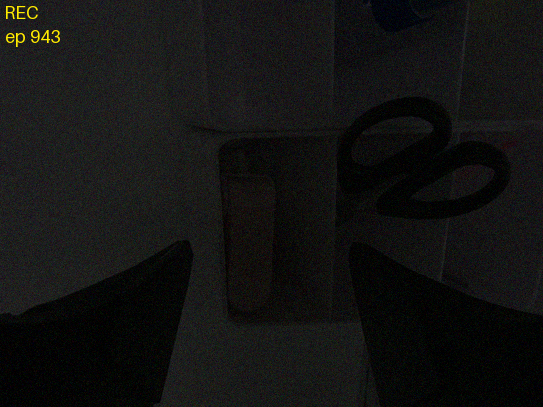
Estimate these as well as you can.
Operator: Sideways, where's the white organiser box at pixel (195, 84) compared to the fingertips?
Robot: Left by 3 cm.
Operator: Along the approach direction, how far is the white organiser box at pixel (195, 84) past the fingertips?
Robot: 5 cm.
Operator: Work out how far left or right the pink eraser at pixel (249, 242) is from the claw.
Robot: Left by 1 cm.
